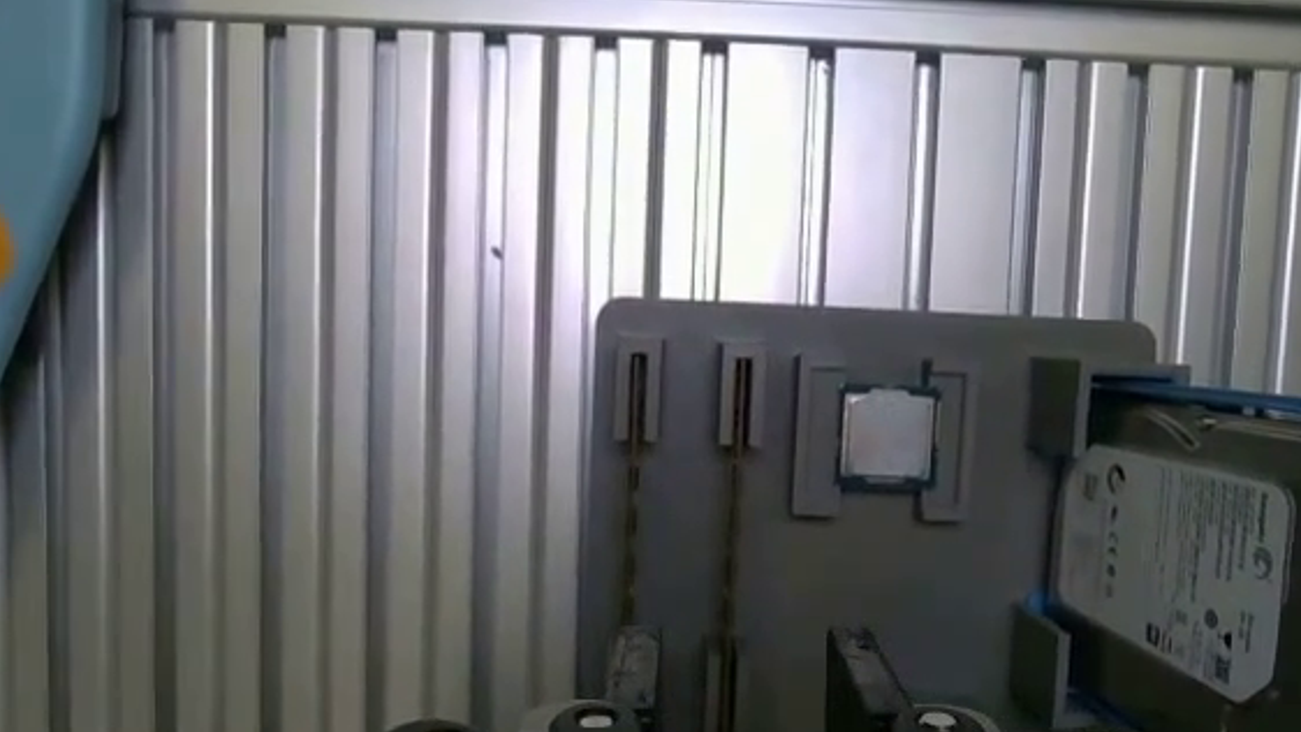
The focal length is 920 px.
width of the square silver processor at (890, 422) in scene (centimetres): 3.3
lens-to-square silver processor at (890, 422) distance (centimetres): 32.3
